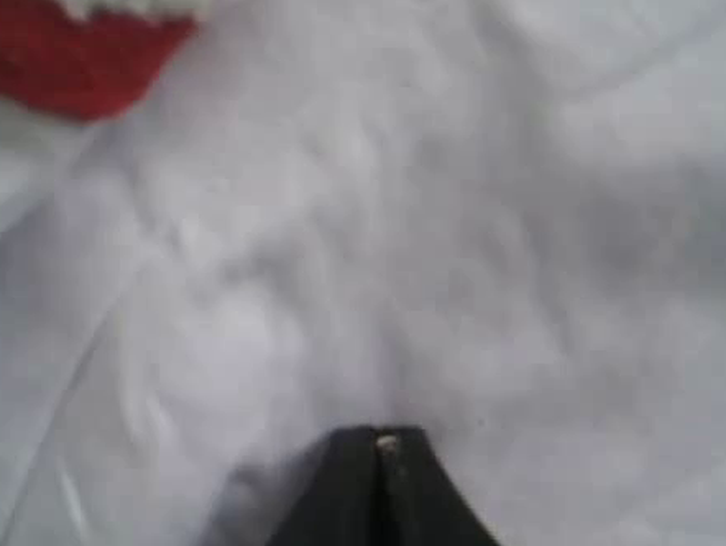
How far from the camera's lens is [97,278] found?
0.371ft

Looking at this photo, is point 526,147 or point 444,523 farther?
point 526,147

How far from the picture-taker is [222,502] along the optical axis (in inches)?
4.75

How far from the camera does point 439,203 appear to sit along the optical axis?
0.392ft

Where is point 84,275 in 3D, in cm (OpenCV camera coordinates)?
(-3.9, 0.0, 11.3)

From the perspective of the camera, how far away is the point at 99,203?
0.111 metres

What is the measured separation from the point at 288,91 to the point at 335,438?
0.049m

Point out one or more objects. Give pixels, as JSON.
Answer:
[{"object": "logo", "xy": [23, 32]}]

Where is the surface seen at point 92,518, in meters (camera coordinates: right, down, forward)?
(-0.038, 0.035, 0.115)

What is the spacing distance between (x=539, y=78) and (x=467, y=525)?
64 mm

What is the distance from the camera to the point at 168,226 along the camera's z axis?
112 millimetres

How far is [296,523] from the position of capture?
89 mm

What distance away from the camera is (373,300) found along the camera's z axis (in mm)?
120

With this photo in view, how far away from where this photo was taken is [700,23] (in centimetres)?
12.1

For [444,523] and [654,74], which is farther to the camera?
[654,74]

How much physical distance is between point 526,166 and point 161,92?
5.3cm

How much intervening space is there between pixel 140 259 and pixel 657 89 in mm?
79
